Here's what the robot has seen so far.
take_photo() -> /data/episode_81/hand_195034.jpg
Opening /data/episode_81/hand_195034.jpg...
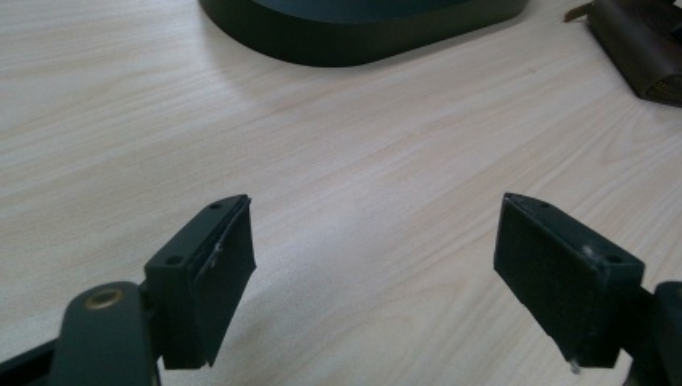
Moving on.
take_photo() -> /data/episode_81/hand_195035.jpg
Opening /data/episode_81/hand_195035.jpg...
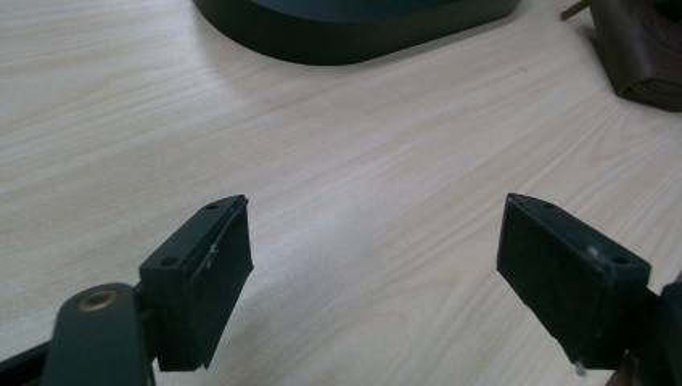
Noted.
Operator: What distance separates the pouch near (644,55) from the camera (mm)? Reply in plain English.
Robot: Maybe 256 millimeters.
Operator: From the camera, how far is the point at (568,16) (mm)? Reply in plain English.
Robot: I'd estimate 303 millimeters.
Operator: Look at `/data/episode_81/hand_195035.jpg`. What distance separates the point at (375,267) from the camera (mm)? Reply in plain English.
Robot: Roughly 152 millimeters.
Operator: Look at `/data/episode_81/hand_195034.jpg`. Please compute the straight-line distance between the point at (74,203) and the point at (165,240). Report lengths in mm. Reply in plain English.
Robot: The distance is about 39 millimeters.
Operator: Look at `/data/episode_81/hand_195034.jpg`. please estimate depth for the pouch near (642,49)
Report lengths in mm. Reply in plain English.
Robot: The depth is 258 millimeters.
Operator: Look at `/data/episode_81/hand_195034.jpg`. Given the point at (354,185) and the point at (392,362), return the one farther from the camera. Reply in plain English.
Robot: It would be the point at (354,185).
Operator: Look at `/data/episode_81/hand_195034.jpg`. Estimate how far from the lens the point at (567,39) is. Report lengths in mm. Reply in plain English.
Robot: It's 285 millimeters away.
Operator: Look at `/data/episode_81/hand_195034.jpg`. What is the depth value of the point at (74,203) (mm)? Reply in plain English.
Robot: It's 138 millimeters away.
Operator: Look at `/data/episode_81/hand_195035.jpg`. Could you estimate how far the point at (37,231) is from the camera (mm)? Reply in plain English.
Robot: Looks like 130 millimeters.
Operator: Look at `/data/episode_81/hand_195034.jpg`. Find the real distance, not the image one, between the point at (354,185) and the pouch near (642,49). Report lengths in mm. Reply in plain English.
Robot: Around 257 millimeters.
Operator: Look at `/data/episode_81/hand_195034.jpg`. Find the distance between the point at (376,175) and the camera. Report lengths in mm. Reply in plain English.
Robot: It's about 176 millimeters away.
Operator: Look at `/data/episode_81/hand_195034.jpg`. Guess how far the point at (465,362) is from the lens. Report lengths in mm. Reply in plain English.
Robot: 138 millimeters from the camera.
